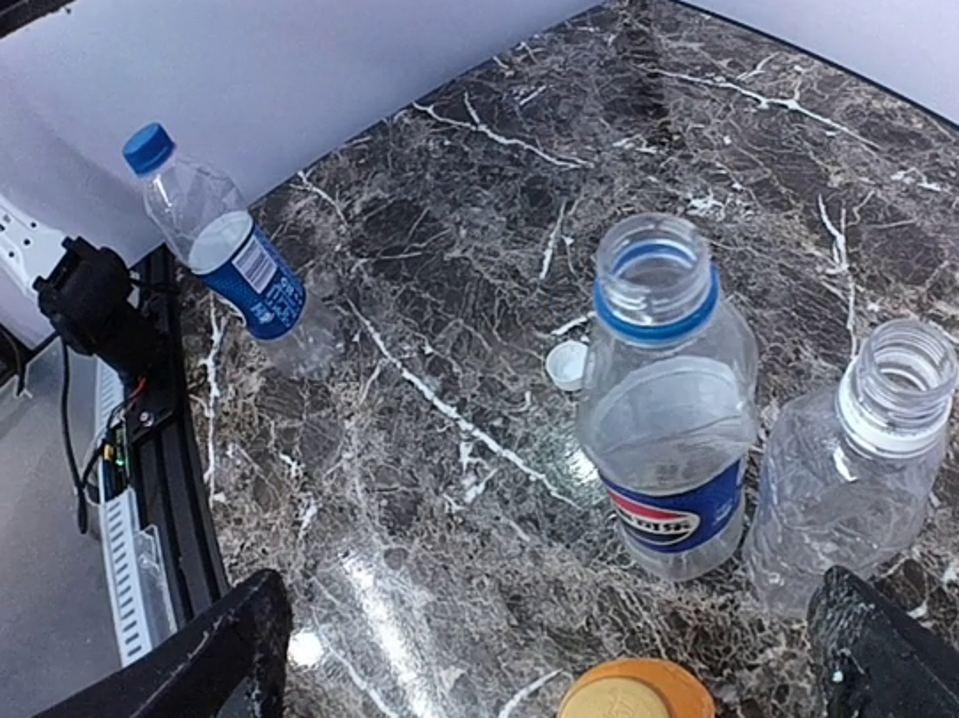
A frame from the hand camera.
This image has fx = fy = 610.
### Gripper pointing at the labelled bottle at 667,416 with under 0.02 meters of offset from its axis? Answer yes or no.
no

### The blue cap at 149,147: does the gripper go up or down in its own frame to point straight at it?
up

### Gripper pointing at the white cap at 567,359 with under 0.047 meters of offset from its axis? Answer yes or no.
no

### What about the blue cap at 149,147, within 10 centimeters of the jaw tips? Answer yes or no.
no

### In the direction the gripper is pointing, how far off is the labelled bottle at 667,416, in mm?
84 millimeters

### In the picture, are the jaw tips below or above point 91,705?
above

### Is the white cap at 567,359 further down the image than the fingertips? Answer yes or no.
no

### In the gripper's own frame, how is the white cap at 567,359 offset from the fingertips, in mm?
11 millimeters right / 117 millimeters down / 281 millimeters forward

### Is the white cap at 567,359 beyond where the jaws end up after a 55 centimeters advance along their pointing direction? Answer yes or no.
no

